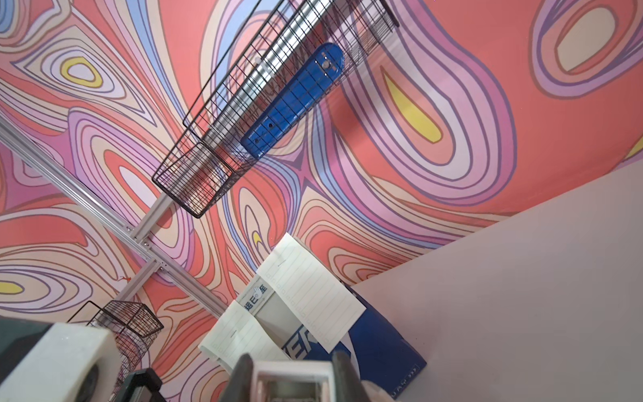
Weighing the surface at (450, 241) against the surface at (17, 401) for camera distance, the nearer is the surface at (17, 401).
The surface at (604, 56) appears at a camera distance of 39 centimeters.
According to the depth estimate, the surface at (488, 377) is 35 centimeters from the camera.
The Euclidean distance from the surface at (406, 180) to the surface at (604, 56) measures 28 centimeters.
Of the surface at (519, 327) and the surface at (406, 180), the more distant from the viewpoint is the surface at (406, 180).
